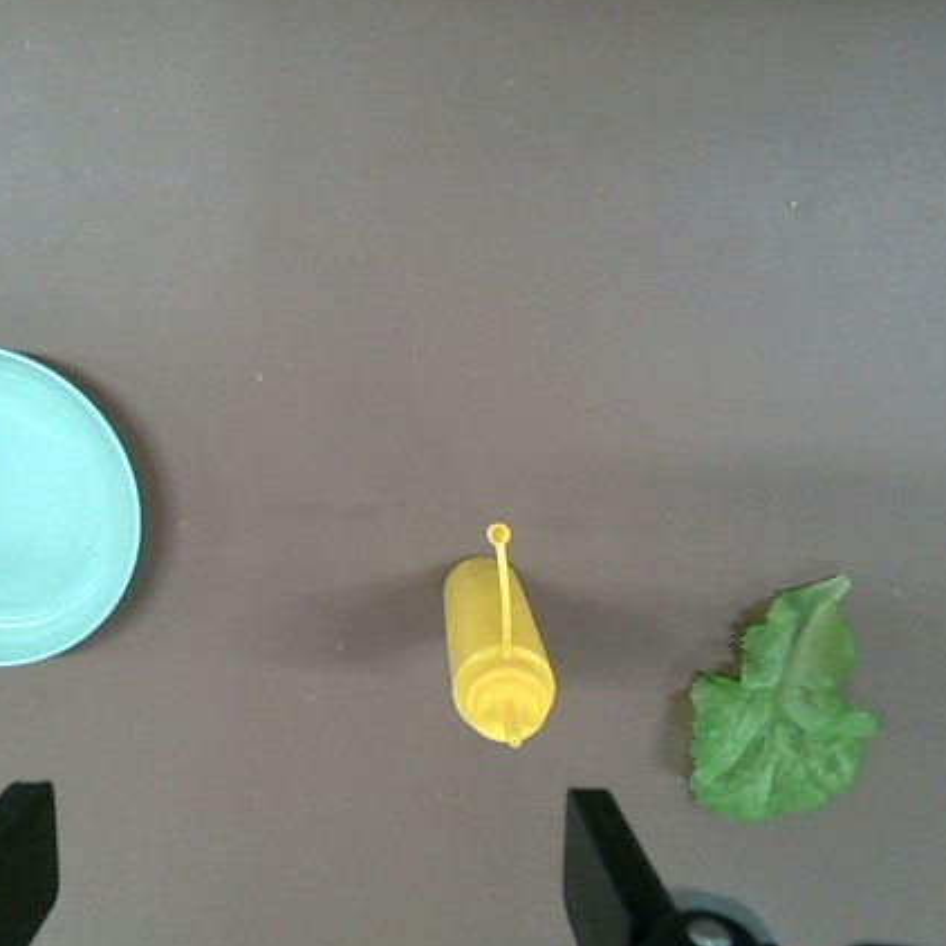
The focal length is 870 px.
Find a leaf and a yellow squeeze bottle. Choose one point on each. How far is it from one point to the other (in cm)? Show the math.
Leaf: at (776, 734), depth ~ 54.4 cm
Yellow squeeze bottle: at (501, 678), depth ~ 39.0 cm
Offset in the image plane ~ 20.8 cm
Depth offset = 54.4 - 39.0 = 15.4 cm
Distance = sqrt(offset in the image plane**2 + depth offset**2) = sqrt(20.8**2 + 15.4**2) = 25.9 cm
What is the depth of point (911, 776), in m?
0.558
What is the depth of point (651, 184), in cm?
47.8
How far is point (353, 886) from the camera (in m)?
0.593
